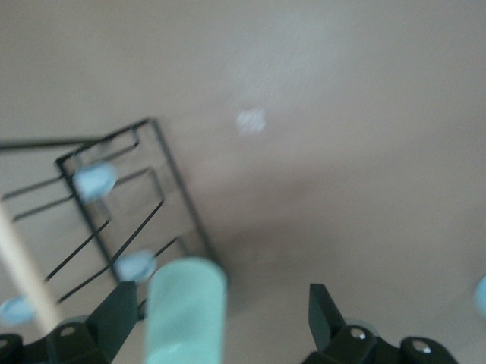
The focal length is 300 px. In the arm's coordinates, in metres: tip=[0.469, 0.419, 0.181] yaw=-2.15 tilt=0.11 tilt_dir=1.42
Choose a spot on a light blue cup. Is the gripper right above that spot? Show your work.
Light blue cup: pixel (186, 301)
Going straight down, the gripper lands at: (250, 208)
Offset right in the image ~ -0.046 m
Offset up in the image ~ -0.054 m
Image right, in the arm's axes = (cos(yaw), sin(yaw)) = (cos(-2.15), sin(-2.15)) = (-0.547, -0.837)
Image up, in the arm's axes = (-sin(yaw), cos(yaw)) = (0.837, -0.547)
Move = offset right * image right + offset up * image up = -0.046 * (-0.547, -0.837) + (-0.054) * (0.837, -0.547) = (-0.020, 0.068) m
Target = tip + move = (0.469, 0.419) + (-0.020, 0.068) = (0.449, 0.487) m
Distance to move = sqrt((-0.020)**2 + 0.068**2) = 0.071 m
Lined up (within 0.02 m)? 0.071 >= 0.02, so no
